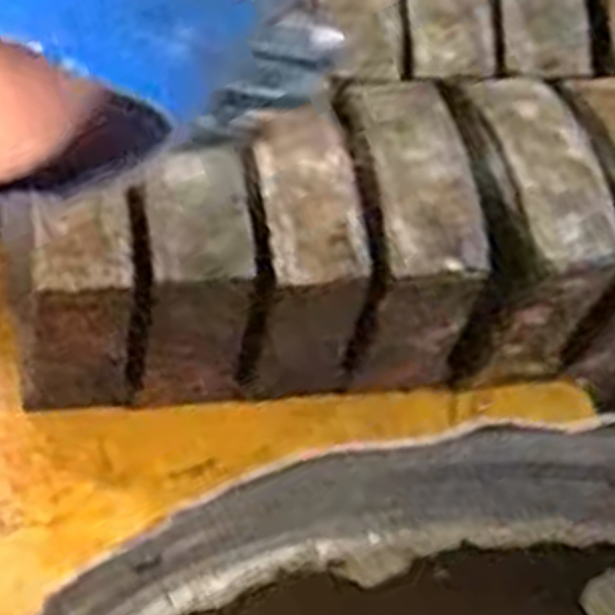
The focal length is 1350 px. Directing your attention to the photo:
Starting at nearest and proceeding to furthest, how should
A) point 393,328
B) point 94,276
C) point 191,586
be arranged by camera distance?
point 191,586, point 94,276, point 393,328

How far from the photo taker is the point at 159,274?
2.719ft

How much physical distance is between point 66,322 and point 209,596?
13.55 inches

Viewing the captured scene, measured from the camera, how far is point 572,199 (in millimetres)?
905

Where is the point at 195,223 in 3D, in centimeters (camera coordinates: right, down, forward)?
(-7.0, -5.3, 83.9)

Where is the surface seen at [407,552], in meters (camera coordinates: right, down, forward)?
(0.043, 0.106, 0.597)

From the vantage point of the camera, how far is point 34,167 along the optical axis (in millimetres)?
457

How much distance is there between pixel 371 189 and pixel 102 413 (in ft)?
0.838

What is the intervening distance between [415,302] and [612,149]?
0.172 m

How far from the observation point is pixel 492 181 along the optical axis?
902 millimetres

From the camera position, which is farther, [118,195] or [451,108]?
[451,108]

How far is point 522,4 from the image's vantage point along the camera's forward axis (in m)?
1.010

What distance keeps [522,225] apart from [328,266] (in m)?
0.136

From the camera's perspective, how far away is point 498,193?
898 millimetres

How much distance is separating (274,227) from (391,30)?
0.198 meters

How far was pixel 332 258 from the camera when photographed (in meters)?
0.858

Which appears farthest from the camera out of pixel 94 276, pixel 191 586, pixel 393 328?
pixel 393 328

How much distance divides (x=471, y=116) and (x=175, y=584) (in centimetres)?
48.4

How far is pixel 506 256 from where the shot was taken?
2.958ft

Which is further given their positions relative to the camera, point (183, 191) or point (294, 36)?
point (183, 191)

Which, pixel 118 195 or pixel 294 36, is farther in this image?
pixel 118 195

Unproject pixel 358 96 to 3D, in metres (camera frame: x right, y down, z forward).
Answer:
(0.035, -0.146, 0.928)

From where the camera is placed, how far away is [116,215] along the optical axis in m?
0.828
